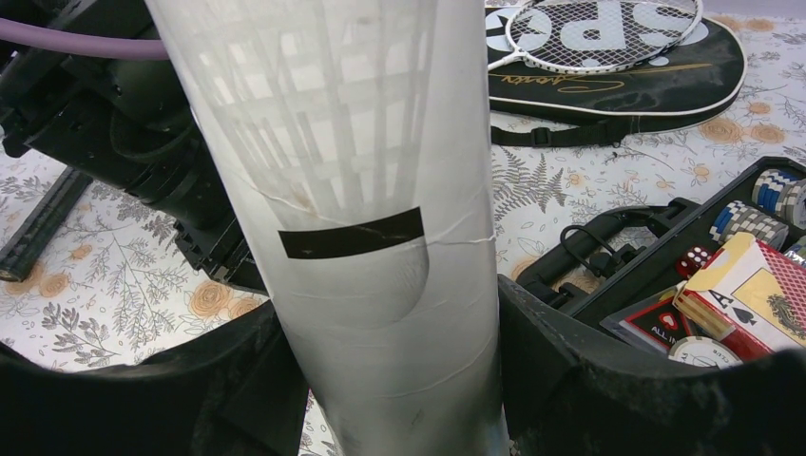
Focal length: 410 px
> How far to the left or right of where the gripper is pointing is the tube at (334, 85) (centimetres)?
left 1 cm
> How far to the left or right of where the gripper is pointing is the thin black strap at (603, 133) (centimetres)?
right 20 cm
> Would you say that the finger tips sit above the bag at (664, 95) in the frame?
no
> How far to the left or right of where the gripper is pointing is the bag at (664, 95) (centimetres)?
right 27 cm
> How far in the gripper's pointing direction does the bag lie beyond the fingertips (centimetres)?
approximately 30 cm
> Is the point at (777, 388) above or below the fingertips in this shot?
below
